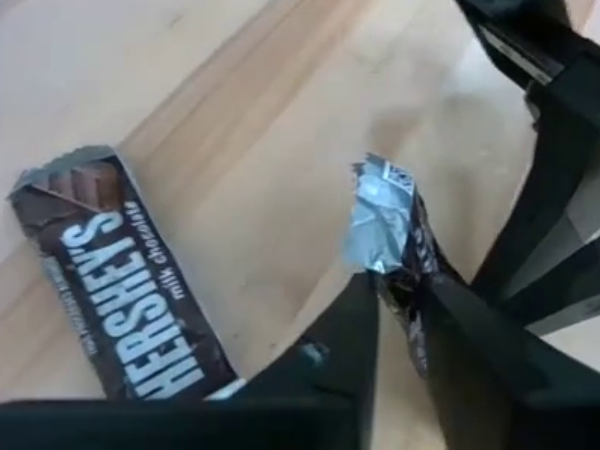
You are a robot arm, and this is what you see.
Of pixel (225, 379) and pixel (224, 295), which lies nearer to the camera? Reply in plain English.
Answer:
Pixel (225, 379) is nearer.
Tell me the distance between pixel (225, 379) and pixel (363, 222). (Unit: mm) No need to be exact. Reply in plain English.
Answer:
About 55mm.
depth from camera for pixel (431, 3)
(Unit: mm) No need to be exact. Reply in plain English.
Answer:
Depth: 222mm.
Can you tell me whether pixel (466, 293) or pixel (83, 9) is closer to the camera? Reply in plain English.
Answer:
That's pixel (466, 293).
